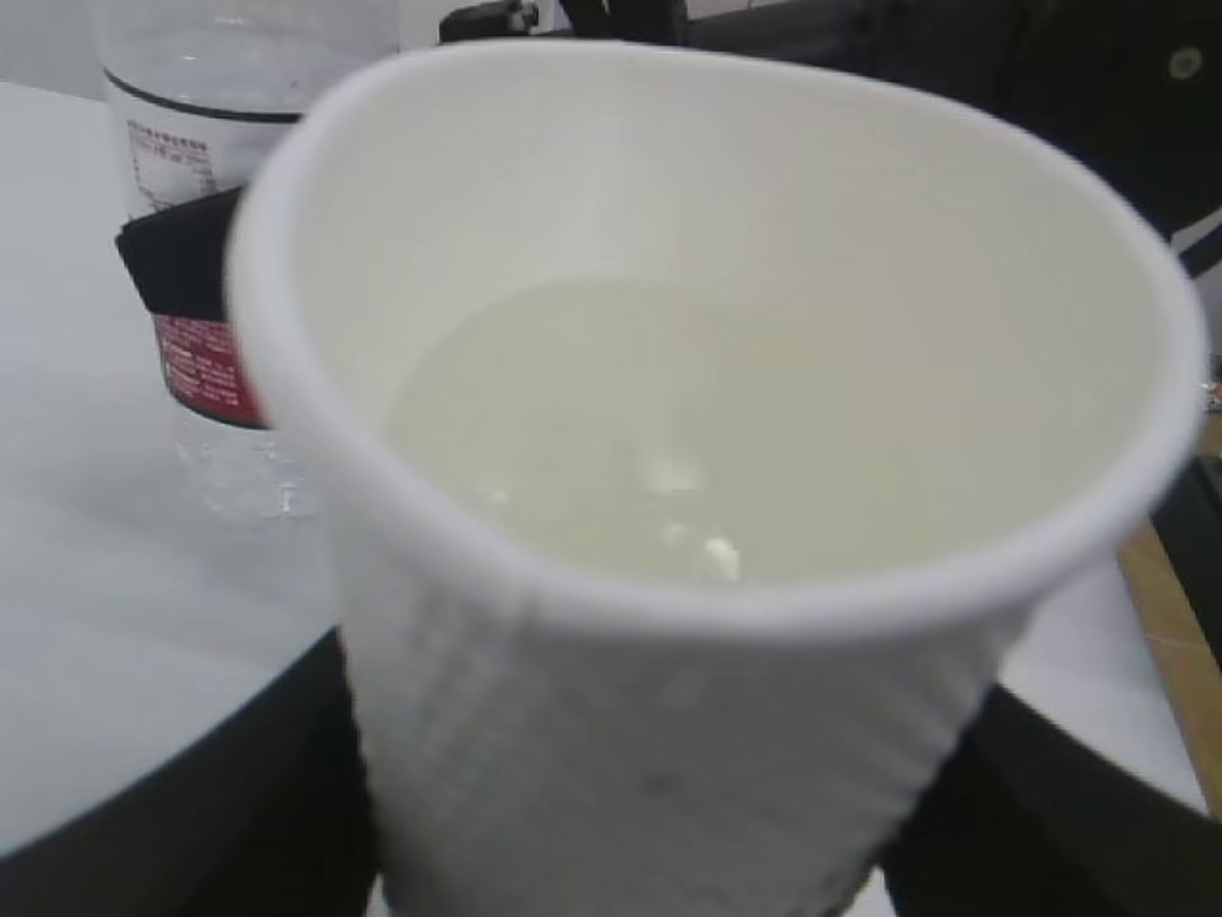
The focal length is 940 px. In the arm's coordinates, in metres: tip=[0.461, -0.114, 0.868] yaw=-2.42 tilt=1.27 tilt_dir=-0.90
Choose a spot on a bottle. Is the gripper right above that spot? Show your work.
Bottle: pixel (210, 77)
Spot straight below the gripper: below the picture
Error right in the picture ~ -0.087 m
Error up in the picture ~ 0.116 m
Picture right, in the arm's axes = (cos(yaw), sin(yaw)) = (cos(-2.42), sin(-2.42)) = (-0.751, -0.661)
Picture up, in the arm's axes = (-sin(yaw), cos(yaw)) = (0.661, -0.751)
Move = error right * picture right + error up * picture up = -0.087 * (-0.751, -0.661) + 0.116 * (0.661, -0.751) = (0.142, -0.030) m
New position = tip + move = (0.461, -0.114) + (0.142, -0.030) = (0.603, -0.144) m
Length of the move = sqrt(0.142**2 + (-0.030)**2) = 0.145 m
Lined up (within 0.02 m)? 0.145 >= 0.02, so no
